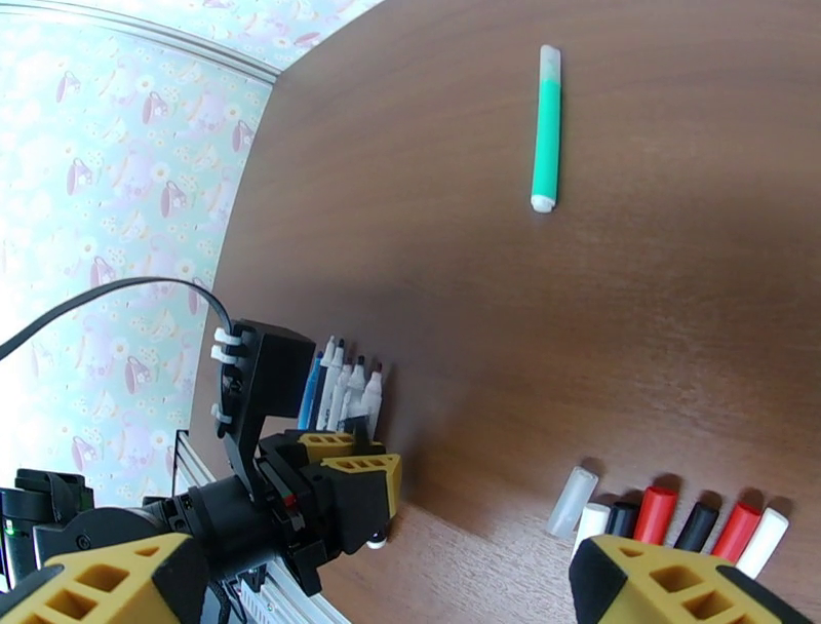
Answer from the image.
For the fingertips, which is closer: the pen caps or the green pen?
the pen caps
